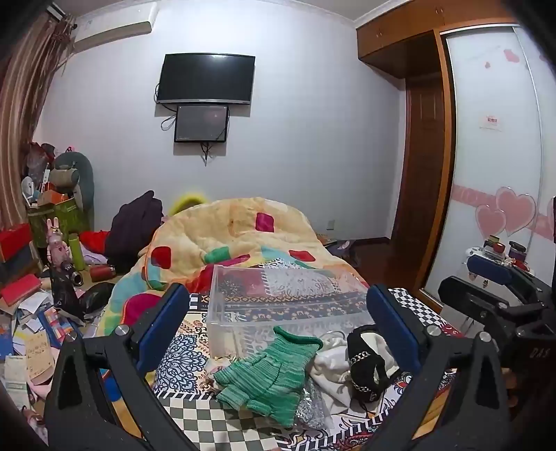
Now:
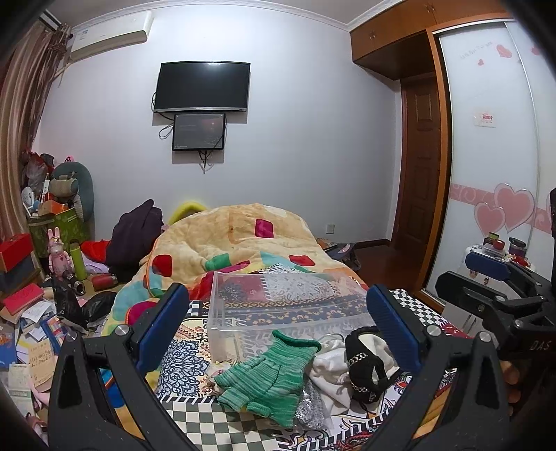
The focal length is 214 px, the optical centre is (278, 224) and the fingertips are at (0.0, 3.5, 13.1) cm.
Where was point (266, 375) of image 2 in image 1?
[267, 372]
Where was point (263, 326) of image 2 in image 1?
[263, 322]
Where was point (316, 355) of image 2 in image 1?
[318, 353]
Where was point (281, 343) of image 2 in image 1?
[283, 340]
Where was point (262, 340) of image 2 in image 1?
[262, 336]
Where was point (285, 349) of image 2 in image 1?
[286, 346]
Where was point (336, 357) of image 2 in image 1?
[337, 355]
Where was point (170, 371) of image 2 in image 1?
[167, 366]
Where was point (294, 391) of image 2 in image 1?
[296, 390]
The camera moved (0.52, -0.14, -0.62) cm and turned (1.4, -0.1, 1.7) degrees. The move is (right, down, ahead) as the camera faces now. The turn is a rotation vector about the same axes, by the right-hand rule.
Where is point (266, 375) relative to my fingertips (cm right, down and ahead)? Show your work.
In image 1: (267, 372)
Lens distortion: too large to triangulate
Depth ≈ 16.4 cm
Right of the camera ≈ -1.2 cm
Down from the camera ≈ 14.2 cm
From the fingertips = (right, down, depth) − fingertips = (-1.2, 14.2, 16.4) − (0.0, 3.5, 13.1) = (-1.2, 10.7, 3.3) cm
Would closing now pinch that exact spot? no
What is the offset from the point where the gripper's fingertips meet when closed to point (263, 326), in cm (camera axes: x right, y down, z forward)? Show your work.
In image 1: (263, 322)
Lens distortion: small
With the camera's turn undone = (263, 322) rotated by (-1.4, 0.1, -1.7) degrees = (266, 329)
Shift in x = 266 − 263 = 3 px, too small to triangulate
Depth ≈ 23.6 cm
Right of the camera ≈ -1.8 cm
Down from the camera ≈ 12.3 cm
From the fingertips = (right, down, depth) − fingertips = (-1.8, 12.3, 23.6) − (0.0, 3.5, 13.1) = (-1.8, 8.8, 10.5) cm
Would closing now pinch that exact spot? no
